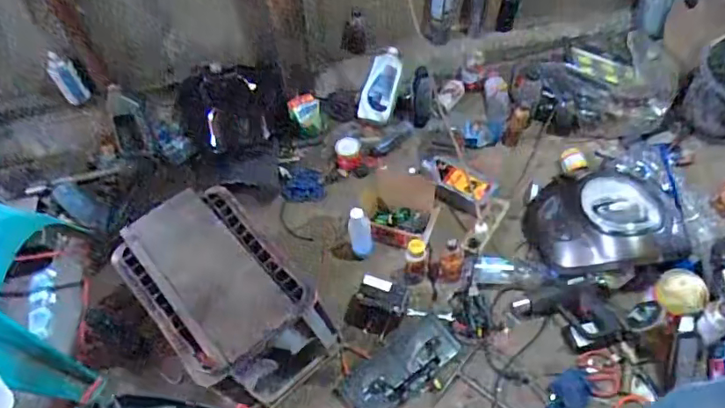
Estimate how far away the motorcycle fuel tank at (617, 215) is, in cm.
136.9
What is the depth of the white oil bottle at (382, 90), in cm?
164.8
